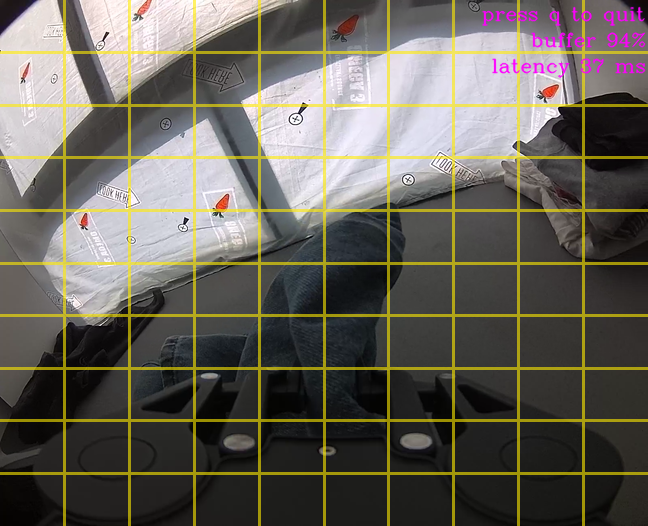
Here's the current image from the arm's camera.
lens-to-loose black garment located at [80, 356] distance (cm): 54.7
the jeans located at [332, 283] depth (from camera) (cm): 12.6
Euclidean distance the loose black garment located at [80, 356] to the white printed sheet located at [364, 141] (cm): 85.5
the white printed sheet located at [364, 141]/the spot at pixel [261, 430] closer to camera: spot at pixel [261, 430]
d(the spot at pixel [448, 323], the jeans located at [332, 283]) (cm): 30.2
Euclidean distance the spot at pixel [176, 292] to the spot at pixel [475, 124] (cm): 87.6
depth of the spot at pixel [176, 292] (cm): 75.6
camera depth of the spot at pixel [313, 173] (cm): 63.5
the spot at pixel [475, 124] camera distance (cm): 57.1
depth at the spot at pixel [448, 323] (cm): 37.9
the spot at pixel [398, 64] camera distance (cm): 48.1
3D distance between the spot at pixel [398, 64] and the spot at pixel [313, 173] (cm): 30.6
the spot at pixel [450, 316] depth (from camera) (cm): 38.8
